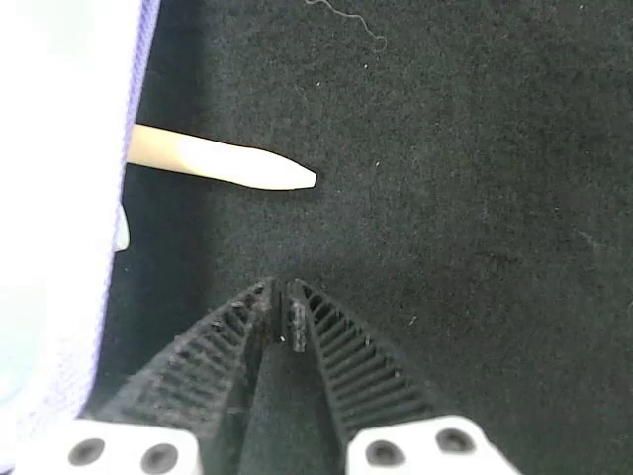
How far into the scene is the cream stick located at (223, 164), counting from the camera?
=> 0.153 m
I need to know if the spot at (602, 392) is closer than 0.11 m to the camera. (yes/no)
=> no
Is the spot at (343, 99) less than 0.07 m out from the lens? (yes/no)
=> no
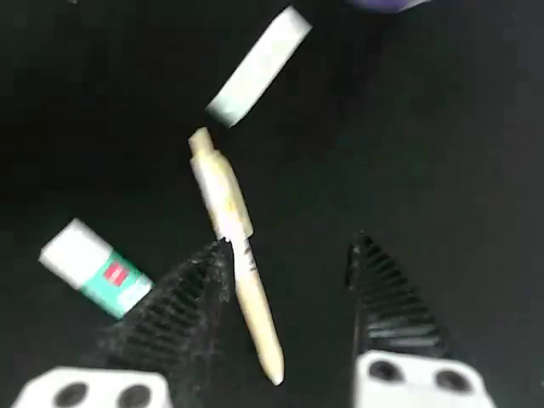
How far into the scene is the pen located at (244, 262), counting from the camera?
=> 0.216 m
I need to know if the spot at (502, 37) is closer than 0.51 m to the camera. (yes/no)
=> yes
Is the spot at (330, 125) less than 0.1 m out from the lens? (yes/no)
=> no
